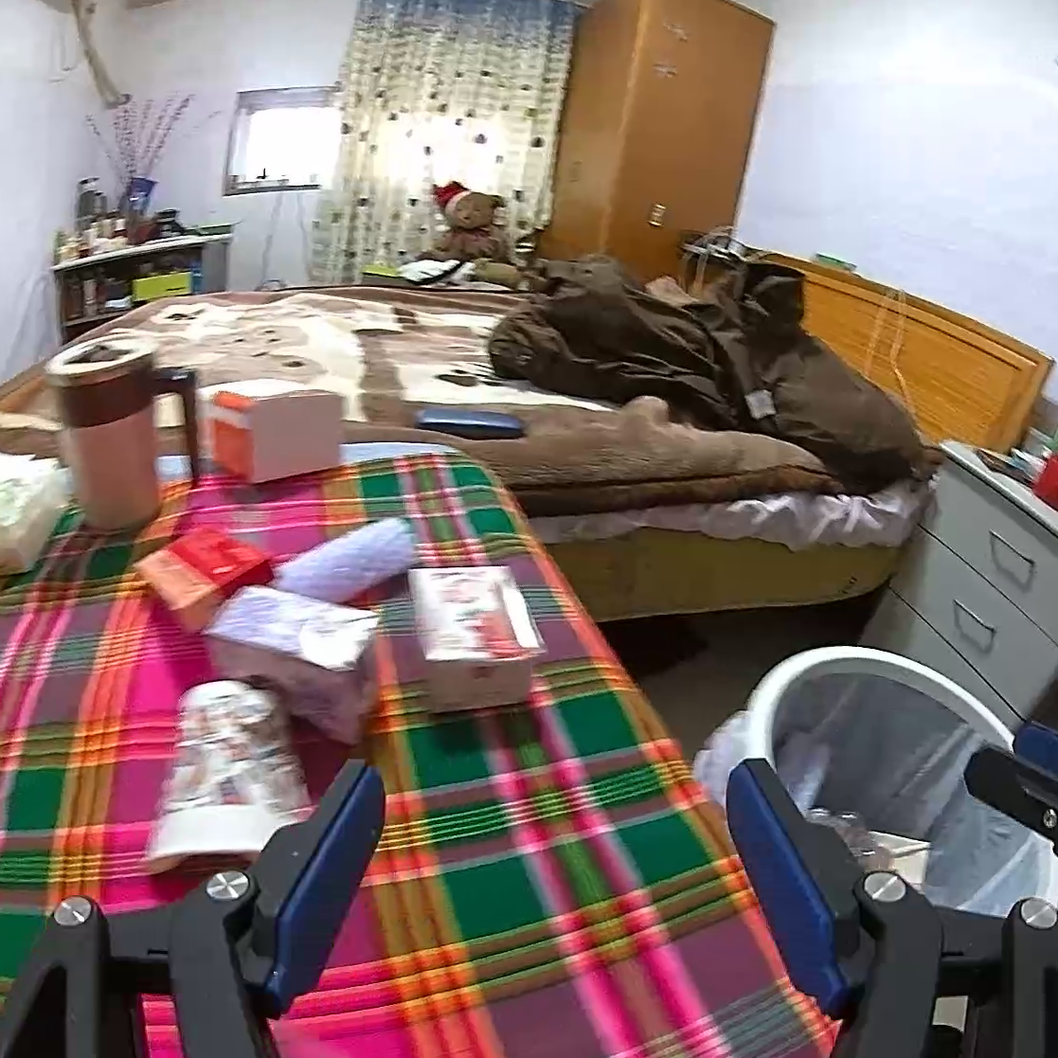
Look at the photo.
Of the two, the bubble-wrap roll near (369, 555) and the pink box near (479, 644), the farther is the bubble-wrap roll.
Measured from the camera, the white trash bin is 38.0 cm away.
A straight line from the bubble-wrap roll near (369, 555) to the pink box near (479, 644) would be 10.1 cm long.
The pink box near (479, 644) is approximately 5.6 cm in width.
